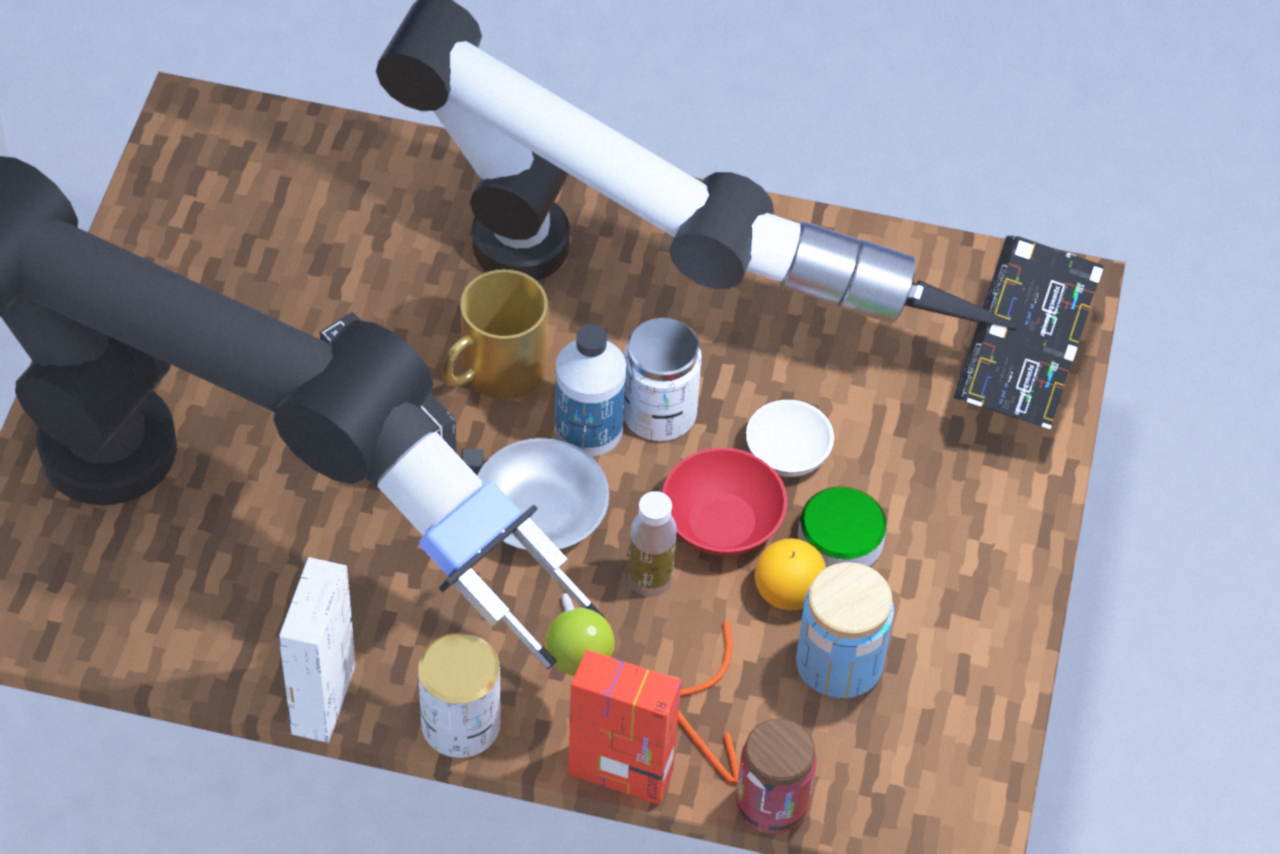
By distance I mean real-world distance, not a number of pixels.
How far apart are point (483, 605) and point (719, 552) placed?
0.279m

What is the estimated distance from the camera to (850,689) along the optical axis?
274.4 cm

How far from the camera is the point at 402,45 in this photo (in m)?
2.833

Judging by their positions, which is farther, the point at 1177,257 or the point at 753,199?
the point at 1177,257

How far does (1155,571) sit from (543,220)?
136.0 centimetres

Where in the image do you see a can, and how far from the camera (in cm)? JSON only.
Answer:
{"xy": [459, 695], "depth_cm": 262.6}

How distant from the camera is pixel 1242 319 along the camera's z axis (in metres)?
4.241

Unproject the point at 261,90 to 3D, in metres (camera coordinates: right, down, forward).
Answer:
(-0.577, -0.513, 4.433)

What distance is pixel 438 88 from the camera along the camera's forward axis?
2844 millimetres

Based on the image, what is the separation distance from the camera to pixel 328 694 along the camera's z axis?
2.667 metres

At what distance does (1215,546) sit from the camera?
13.159ft

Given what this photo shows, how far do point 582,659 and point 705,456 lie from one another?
35.8 cm

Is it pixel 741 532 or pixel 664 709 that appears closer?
pixel 664 709

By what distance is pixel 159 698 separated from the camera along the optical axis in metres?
2.740

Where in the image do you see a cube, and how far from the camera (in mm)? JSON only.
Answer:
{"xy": [473, 459], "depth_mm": 2883}

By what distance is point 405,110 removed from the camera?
4420mm

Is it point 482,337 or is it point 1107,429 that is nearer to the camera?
point 482,337

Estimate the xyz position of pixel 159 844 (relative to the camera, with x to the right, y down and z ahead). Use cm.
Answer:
(-61.0, 53.0, 369.5)

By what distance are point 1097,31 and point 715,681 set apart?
2096mm
